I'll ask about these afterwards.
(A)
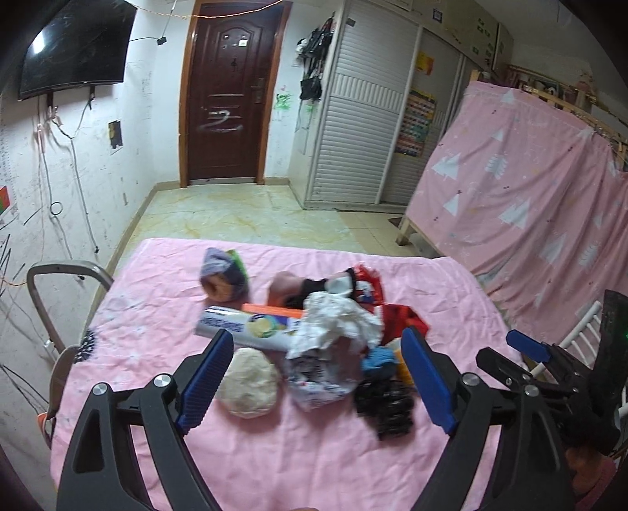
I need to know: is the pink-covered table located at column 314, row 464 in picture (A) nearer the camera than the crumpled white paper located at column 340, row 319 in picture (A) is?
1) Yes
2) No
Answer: 1
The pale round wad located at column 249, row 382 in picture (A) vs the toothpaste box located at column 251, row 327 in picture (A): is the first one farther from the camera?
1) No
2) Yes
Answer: 1
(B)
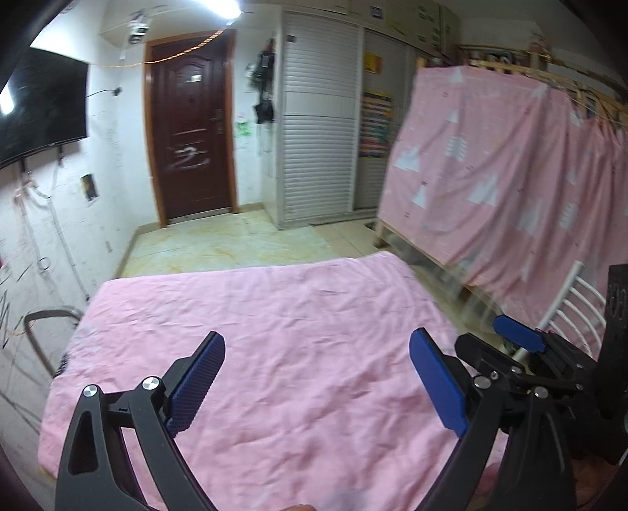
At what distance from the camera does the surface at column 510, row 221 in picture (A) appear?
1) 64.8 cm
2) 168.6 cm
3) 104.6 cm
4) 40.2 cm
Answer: 3
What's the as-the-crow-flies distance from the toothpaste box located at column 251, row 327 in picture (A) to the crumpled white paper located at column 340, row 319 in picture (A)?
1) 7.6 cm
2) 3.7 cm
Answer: 1
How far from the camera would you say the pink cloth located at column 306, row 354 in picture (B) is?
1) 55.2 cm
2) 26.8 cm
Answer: 2
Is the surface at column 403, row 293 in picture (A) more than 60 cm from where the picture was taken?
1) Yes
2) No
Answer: 2
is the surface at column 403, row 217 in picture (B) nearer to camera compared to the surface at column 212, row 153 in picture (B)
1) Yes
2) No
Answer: 1
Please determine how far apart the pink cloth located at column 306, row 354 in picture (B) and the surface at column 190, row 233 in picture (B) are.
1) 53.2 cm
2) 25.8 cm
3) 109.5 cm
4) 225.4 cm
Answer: 4
